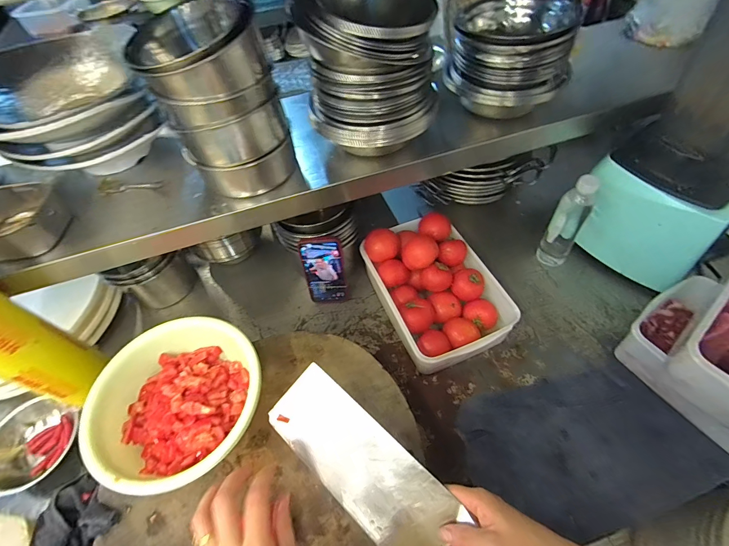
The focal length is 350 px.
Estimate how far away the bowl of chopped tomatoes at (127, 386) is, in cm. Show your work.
Edge pixels: (82, 405), (258, 405)
Physical size across the view ≈ 25.2 cm
Apparent size = 258 - 82 = 176 px
Distance = focal length · physical size / apparent size = 350 · 25.2 / 176 = 50.1 cm
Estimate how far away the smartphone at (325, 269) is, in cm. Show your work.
Edge pixels: (318, 237), (327, 302)
Physical size across the view ≈ 12.9 cm
Apparent size = √((327 - 318)² + (302 - 237)²) = 66 px
Distance = focal length · physical size / apparent size = 350 · 12.9 / 66 = 68.4 cm
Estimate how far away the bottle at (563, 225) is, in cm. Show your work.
Edge pixels: (590, 174), (544, 266)
Physical size across the view ≈ 20.5 cm
Apparent size = √((590 - 544)² + (266 - 174)²) = 103 px
Distance = focal length · physical size / apparent size = 350 · 20.5 / 103 = 69.7 cm
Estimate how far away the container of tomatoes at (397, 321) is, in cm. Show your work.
Edge pixels: (403, 223), (474, 356)
Physical size across the view ≈ 28.7 cm
Apparent size = √((474 - 403)² + (356 - 223)²) = 151 px
Distance = focal length · physical size / apparent size = 350 · 28.7 / 151 = 66.5 cm
